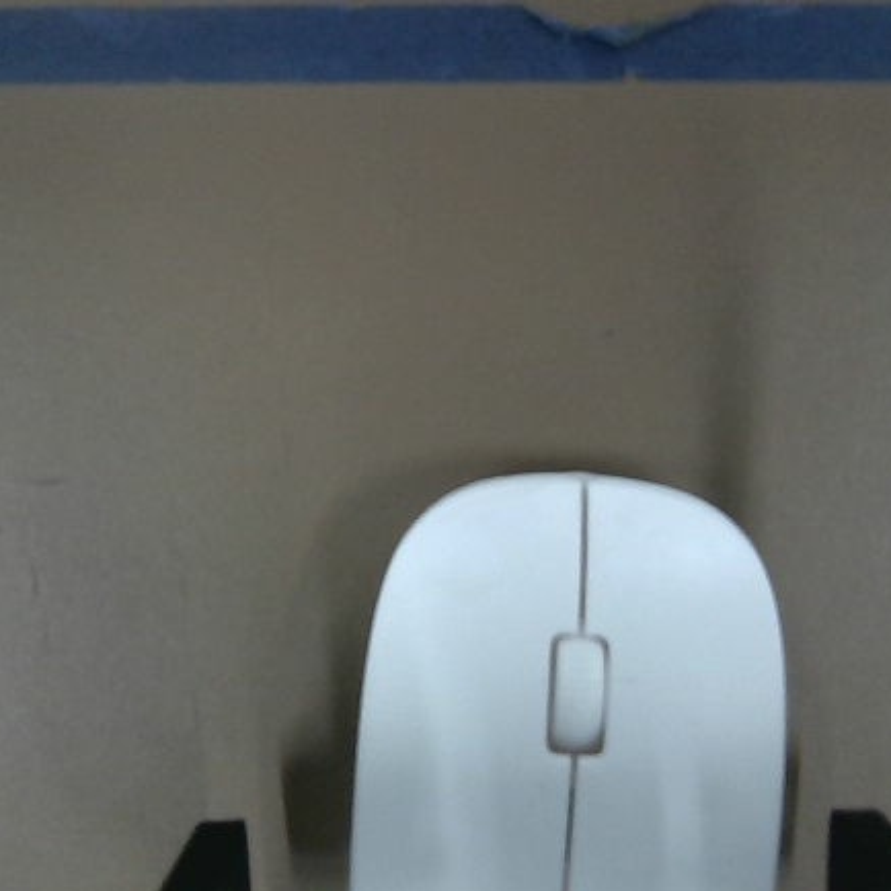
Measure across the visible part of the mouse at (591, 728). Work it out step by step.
Real size ~ 5.8 cm
Edges: (360, 728), (785, 728)
Size in the image = 785 - 360 = 425 px
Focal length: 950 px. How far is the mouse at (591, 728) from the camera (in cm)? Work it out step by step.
Depth = focal length * real size / size in the image = 950 * 5.8 / 425 = 13.0 cm
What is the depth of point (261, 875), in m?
0.156
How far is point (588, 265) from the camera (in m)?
0.136
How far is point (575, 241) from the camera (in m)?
0.135
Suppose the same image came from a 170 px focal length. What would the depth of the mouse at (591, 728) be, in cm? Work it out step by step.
Depth = focal length * real size / size in the image = 170 * 5.8 / 425 = 2.3 cm
